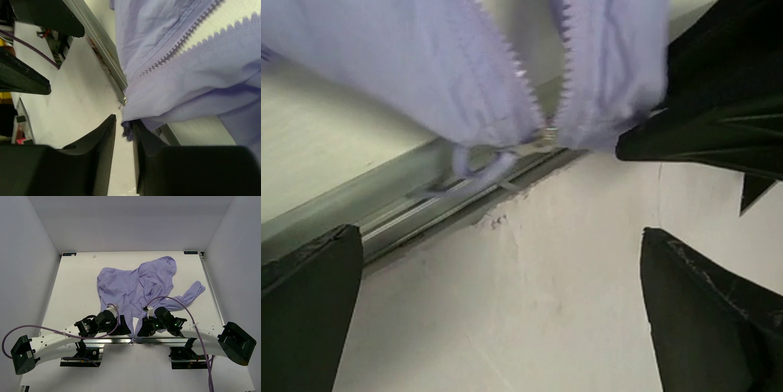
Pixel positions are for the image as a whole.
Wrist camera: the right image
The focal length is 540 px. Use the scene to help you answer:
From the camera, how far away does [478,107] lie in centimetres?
17.0

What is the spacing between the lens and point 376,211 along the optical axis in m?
0.211

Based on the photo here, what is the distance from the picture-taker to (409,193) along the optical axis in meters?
0.219

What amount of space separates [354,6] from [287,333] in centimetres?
8.5

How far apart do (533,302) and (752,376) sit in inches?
8.40

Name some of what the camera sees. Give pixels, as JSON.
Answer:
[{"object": "metal rail", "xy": [297, 235]}]

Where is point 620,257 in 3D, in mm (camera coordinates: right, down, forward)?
(59, 37, 326)

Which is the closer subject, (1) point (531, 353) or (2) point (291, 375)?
(2) point (291, 375)

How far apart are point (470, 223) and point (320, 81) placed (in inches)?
3.57

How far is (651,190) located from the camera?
1.056 feet

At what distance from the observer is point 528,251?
0.270 meters

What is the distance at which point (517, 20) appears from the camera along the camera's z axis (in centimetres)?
22.3

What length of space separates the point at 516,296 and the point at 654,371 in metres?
0.190

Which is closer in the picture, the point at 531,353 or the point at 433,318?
the point at 433,318

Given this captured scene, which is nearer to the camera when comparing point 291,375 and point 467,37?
point 291,375

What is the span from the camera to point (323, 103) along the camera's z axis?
0.183m

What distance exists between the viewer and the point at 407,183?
21.6 centimetres

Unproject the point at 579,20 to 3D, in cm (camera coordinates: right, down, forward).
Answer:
(1.9, -5.8, 17.7)
